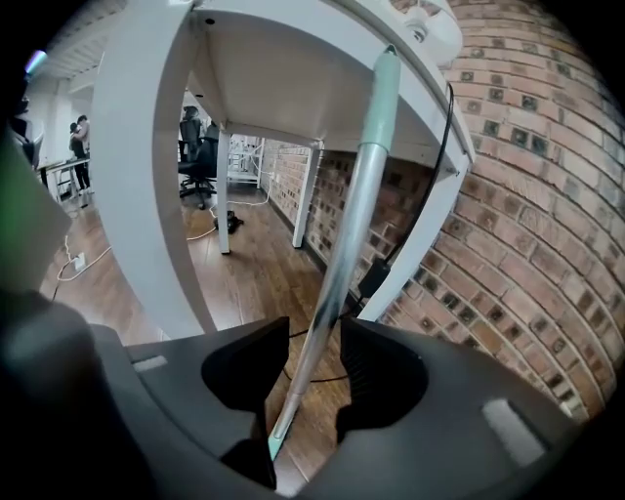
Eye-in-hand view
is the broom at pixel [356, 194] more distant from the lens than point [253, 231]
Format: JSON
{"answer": false}
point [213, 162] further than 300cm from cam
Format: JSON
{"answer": false}
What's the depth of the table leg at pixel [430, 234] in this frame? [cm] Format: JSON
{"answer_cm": 31.7}
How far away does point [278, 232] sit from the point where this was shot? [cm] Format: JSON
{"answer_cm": 125.6}
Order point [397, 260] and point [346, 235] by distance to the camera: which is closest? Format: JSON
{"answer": "point [346, 235]"}
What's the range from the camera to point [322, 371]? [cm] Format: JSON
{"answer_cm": 44.0}
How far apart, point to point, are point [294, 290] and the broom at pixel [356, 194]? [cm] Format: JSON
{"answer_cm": 73.2}
